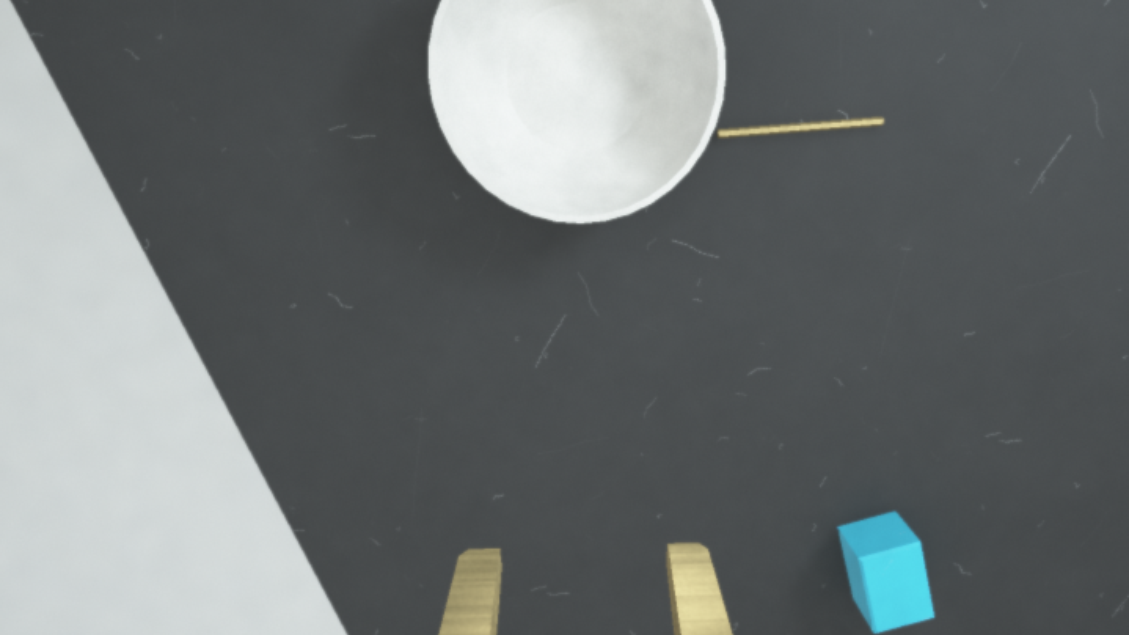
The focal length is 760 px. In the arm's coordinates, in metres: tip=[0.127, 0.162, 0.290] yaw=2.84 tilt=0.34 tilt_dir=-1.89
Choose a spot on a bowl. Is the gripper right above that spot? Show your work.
Bowl: at (577, 79)
Spot straight below the gripper: (575, 263)
Offset right in the picture ≈ 0.002 m
Offset up in the picture ≈ 0.088 m
Picture right, in the arm's axes = (cos(yaw), sin(yaw)) = (cos(2.84), sin(2.84)) = (-0.955, 0.297)
Picture up, in the arm's axes = (-sin(yaw), cos(yaw)) = (-0.297, -0.955)
Move = offset right × picture right + offset up × picture up = 0.002 × (-0.955, 0.297) + 0.088 × (-0.297, -0.955) = (-0.028, -0.083) m
New position = tip + move = (0.127, 0.162) + (-0.028, -0.083) = (0.099, 0.079) m
Distance to move = √((-0.028)² + (-0.083)²) = 0.088 m
Lined up (within 0.02 m)? 0.088 ≥ 0.02, so no
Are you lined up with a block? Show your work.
Block: at (886, 571)
Spot straight below the gripper: (575, 263)
Offset right in the picture ≈ 0.160 m
Offset up in the picture ≈ -0.159 m
Picture right, in the arm's axes = (cos(yaw), sin(yaw)) = (cos(2.84), sin(2.84)) = (-0.955, 0.297)
Picture up, in the arm's axes = (-sin(yaw), cos(yaw)) = (-0.297, -0.955)
Move = offset right × picture right + offset up × picture up = 0.160 × (-0.955, 0.297) + (-0.159) × (-0.297, -0.955) = (-0.106, 0.199) m
New position = tip + move = (0.127, 0.162) + (-0.106, 0.199) = (0.021, 0.361) m
Distance to move = √((-0.106)² + 0.199²) = 0.225 m
Lined up (within 0.02 m)? 0.225 ≥ 0.02, so no
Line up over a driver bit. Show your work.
Driver bit: at (800, 128)
Spot straight below the gripper: (575, 263)
Offset right in the picture ≈ 0.109 m
Offset up in the picture ≈ 0.065 m
Picture right, in the arm's axes = (cos(yaw), sin(yaw)) = (cos(2.84), sin(2.84)) = (-0.955, 0.297)
Picture up, in the arm's axes = (-sin(yaw), cos(yaw)) = (-0.297, -0.955)
Move = offset right × picture right + offset up × picture up = 0.109 × (-0.955, 0.297) + 0.065 × (-0.297, -0.955) = (-0.123, -0.030) m
New position = tip + move = (0.127, 0.162) + (-0.123, -0.030) = (0.004, 0.132) m
Distance to move = √((-0.123)² + (-0.030)²) = 0.127 m
Already lined up (within 0.02 m)? 0.127 ≥ 0.02, so no
